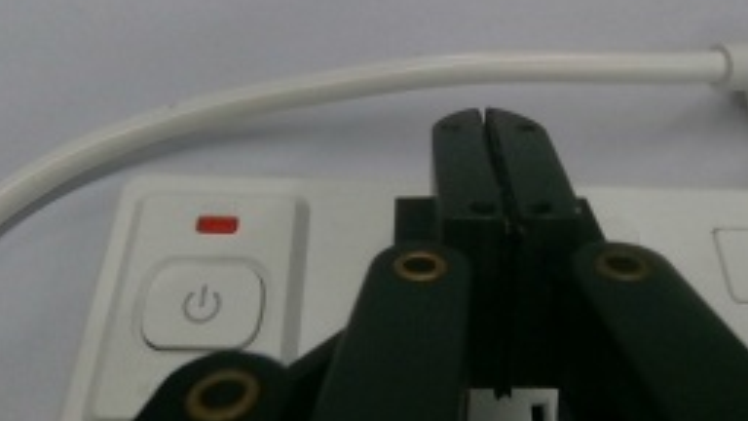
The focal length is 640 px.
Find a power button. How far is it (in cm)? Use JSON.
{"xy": [205, 293], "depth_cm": 9.9}
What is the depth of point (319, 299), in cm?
10.2
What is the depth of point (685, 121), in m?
0.16
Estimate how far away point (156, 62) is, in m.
0.16
